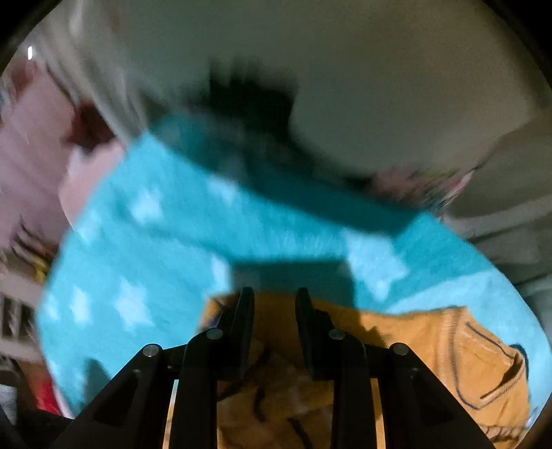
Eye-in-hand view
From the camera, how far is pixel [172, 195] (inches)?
Somewhere near 8.1 in.
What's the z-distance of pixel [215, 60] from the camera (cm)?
Roughly 6.1 cm.
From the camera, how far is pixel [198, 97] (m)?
I'd say 0.096 m.
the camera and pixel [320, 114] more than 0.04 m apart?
yes
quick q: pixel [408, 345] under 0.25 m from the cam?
yes
